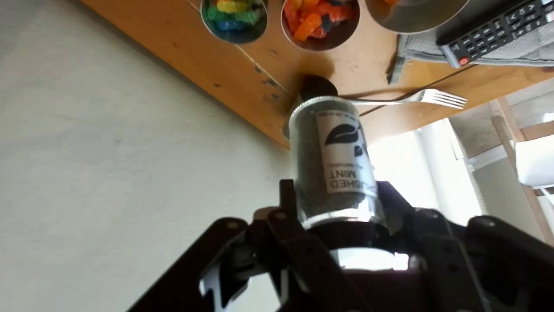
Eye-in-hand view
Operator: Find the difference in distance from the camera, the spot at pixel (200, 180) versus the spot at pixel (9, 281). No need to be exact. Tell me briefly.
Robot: That's about 16 centimeters.
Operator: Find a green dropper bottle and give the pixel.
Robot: I don't see any green dropper bottle in this image.
